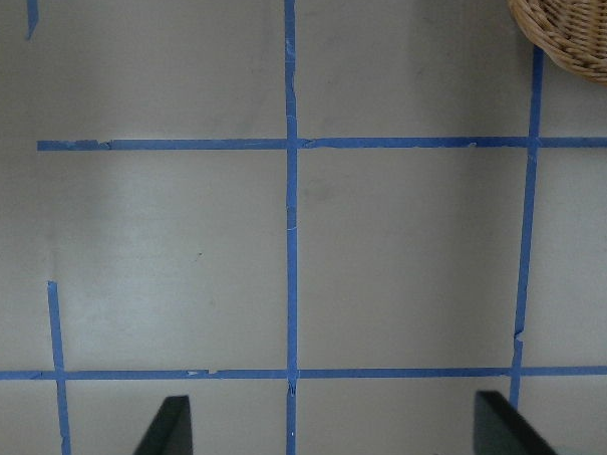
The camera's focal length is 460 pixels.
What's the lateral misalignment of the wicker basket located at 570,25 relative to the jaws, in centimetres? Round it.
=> Right by 24 centimetres.
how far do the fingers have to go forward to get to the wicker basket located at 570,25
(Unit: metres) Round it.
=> 0.29 metres.
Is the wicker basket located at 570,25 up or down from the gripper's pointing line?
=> Up.
